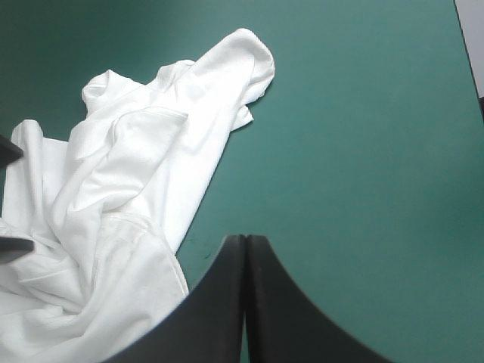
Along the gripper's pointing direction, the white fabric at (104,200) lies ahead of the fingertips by 220 mm.
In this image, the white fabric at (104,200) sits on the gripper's left.
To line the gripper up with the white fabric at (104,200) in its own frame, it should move 133 mm left and 87 mm down.
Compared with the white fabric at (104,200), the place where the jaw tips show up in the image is lower.
